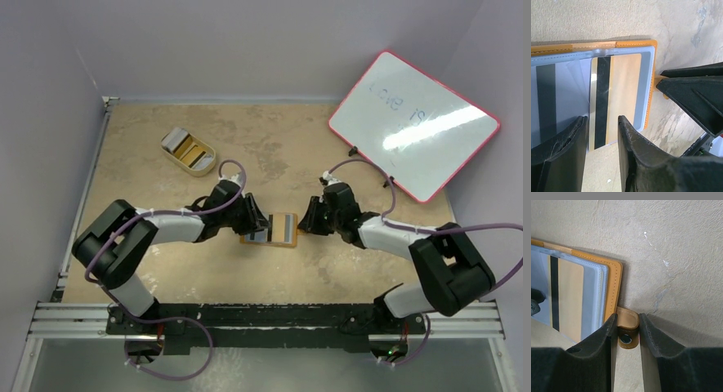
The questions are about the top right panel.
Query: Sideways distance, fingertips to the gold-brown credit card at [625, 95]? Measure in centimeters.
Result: Right by 2.0 cm
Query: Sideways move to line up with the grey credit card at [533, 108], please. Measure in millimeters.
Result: Left by 42 mm
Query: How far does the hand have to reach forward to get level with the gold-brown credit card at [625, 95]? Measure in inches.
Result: 1.4 in
